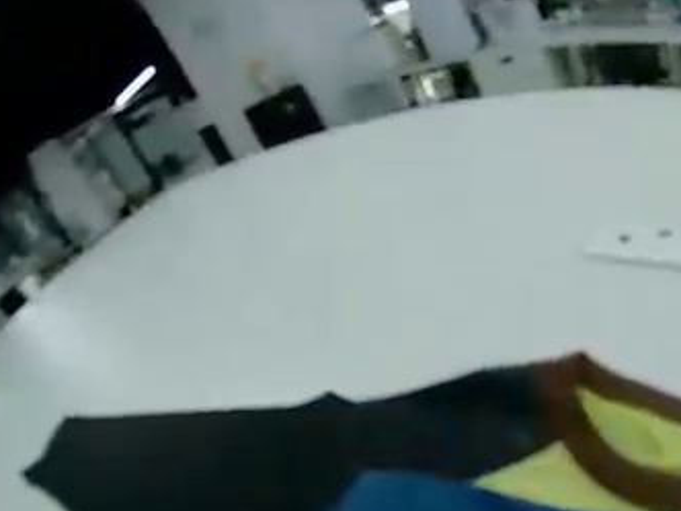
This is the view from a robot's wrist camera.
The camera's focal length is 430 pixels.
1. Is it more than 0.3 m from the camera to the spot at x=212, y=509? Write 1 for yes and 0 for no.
0
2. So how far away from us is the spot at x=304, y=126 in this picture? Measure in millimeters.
roughly 2424 mm
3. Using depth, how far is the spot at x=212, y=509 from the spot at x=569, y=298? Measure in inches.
roughly 10.0 in
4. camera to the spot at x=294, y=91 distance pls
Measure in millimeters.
roughly 2388 mm
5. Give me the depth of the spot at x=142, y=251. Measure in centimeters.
roughly 88.2 cm
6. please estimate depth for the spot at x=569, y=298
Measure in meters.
roughly 0.250 m
